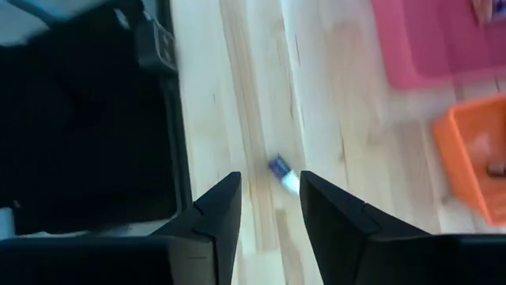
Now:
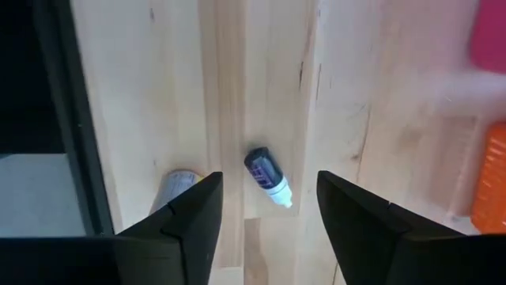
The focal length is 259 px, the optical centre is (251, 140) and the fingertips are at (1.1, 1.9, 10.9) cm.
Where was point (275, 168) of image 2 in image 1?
[289, 170]
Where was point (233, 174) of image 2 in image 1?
[262, 176]
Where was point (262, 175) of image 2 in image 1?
[281, 176]
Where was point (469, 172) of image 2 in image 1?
[434, 163]
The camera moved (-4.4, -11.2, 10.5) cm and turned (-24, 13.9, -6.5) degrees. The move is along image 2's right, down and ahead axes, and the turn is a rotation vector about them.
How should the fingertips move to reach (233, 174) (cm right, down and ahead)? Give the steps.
In image 1: (262, 176)
Lens distortion: small
Without the rotation = (262, 176) rotated by (24, -13.9, 6.5) degrees = (199, 62)
Disparity in y = 62 − 174 = -112 px
Pixels from centre = 62 − 140 = -78 px
Depth = (focal length × move down − pixels from centre × move ahead) ÷ disparity = (259 × (-11.2) − (-78) × 10.5) ÷ (-112) = (-2900.8 − (-819)) ÷ (-112) = -2081.8 ÷ (-112) = 18.6 cm
Right of the camera = (x − centre x) × depth ÷ focal length = (233 − 251) × 18.6 ÷ 259 = -1.3 cm
Down from the camera = (y − centre y) × depth ÷ focal length = (174 − 140) × 18.6 ÷ 259 = 2.4 cm
From the fingertips = (right, down, depth) − fingertips = (-1.3, 2.4, 18.6) − (1.1, 1.9, 10.9) = (-2.4, 0.5, 7.7) cm
Between the fingers? no
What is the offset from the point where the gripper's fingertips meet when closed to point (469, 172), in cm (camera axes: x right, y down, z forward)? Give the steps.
In image 1: (434, 163)
Lens distortion: small
Without the rotation = (434, 163) rotated by (24, -13.9, 6.5) degrees = (359, 71)
Disparity in x = 359 − 469 = -110 px
Pixels from centre = 359 − 251 = 108 px
Depth = (focal length × move right − pixels from centre × move ahead) ÷ disparity = (259 × (-4.4) − 108 × 10.5) ÷ (-110) = (-1139.6 − 1134) ÷ (-110) = -2273.6 ÷ (-110) = 20.7 cm
Right of the camera ≈ 17.7 cm
Down from the camera ≈ 2.6 cm
From the fingertips = (right, down, depth) − fingertips = (17.7, 2.6, 20.7) − (1.1, 1.9, 10.9) = (16.6, 0.7, 9.8) cm
Between the fingers? no
